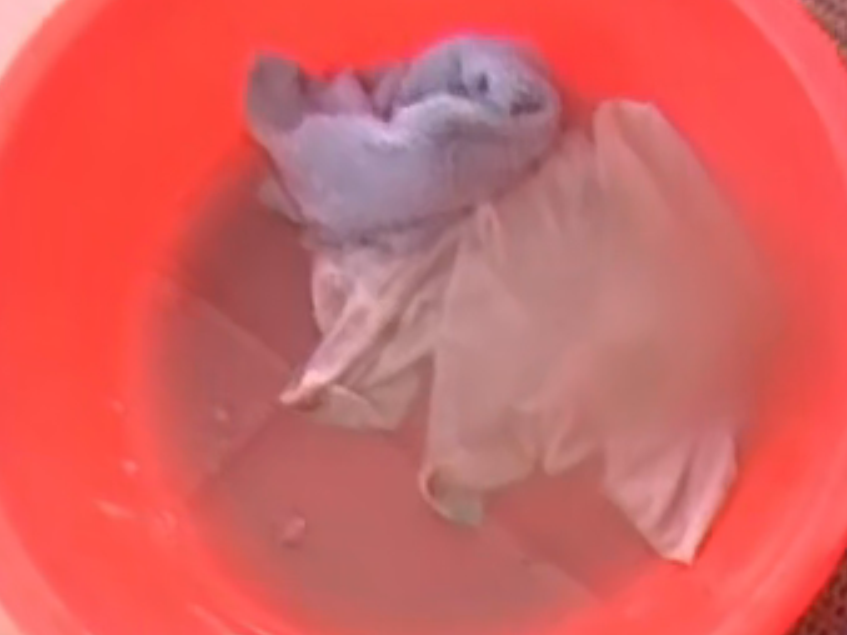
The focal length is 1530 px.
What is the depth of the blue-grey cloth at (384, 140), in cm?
66.1
